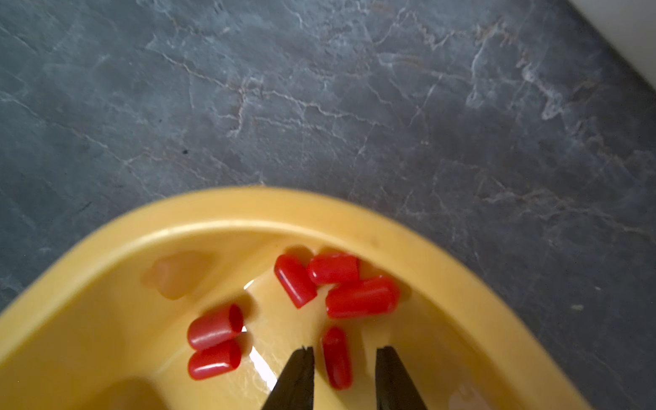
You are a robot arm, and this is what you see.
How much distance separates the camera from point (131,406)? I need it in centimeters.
11.4 cm
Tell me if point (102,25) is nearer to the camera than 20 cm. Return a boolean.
true
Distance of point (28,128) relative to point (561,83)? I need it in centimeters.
21.1 cm
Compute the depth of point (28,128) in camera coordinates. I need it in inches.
5.1 in
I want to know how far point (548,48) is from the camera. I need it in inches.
3.6 in
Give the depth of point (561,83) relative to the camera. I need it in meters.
0.092 m
